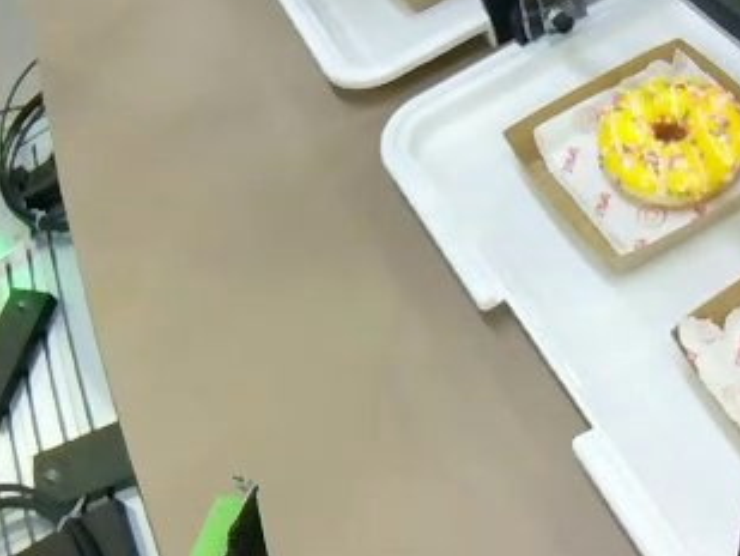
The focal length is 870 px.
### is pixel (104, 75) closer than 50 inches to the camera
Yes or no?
yes

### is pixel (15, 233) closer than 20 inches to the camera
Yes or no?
no

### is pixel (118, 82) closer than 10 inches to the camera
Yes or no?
no

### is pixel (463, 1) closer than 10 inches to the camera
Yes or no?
no

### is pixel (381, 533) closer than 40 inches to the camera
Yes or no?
yes

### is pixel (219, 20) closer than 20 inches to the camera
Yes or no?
no

